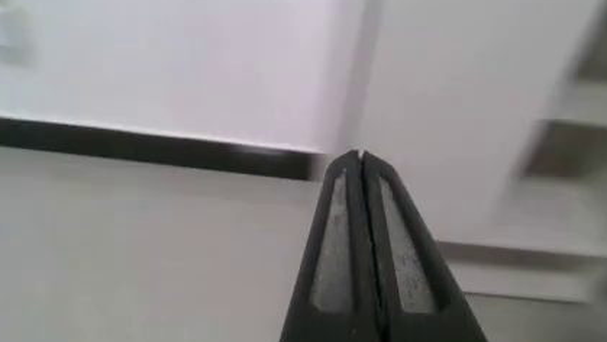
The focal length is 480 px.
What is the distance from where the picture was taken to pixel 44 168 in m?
0.774

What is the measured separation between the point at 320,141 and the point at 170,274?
12.35 inches

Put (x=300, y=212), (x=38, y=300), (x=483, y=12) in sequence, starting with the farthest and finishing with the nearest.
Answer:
(x=300, y=212) → (x=38, y=300) → (x=483, y=12)

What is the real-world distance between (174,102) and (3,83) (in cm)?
25.4

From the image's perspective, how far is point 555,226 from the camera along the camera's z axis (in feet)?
2.168

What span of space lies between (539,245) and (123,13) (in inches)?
25.72

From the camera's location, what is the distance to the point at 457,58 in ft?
1.479

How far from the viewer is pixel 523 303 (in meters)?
0.713

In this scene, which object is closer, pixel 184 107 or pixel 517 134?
pixel 517 134

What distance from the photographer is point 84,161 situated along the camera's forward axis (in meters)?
0.787

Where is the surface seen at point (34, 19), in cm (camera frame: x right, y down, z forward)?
(-37.1, -20.8, 66.7)

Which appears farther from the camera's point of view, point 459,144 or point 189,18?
point 189,18

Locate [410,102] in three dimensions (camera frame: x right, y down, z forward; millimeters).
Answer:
(108, -70, 482)

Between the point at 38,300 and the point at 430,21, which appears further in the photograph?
the point at 38,300

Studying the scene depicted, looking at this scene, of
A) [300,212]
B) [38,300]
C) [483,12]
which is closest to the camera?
[483,12]

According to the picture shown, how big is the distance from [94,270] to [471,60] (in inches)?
21.94

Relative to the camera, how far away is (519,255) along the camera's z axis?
0.725 meters

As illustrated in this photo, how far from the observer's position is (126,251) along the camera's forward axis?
27.13 inches

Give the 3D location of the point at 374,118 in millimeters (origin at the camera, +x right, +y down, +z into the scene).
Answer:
(73, -55, 495)

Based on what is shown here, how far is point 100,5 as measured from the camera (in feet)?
2.144

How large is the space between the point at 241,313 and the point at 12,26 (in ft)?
1.643

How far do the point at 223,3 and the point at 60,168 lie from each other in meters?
0.386

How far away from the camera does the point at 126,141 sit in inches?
30.59
